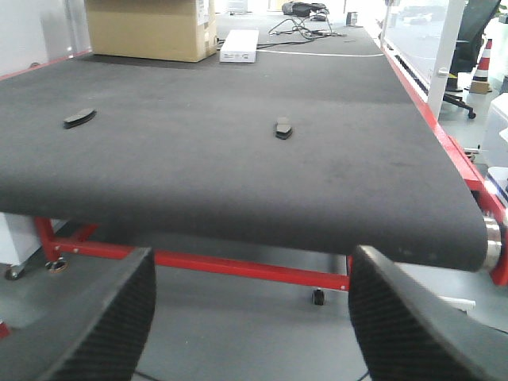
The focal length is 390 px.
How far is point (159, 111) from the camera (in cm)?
101.1
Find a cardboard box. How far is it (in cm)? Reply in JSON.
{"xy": [151, 28], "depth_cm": 153.7}
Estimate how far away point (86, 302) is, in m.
0.086
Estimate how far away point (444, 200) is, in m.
0.646
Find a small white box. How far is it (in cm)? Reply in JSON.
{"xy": [240, 47], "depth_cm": 164.2}
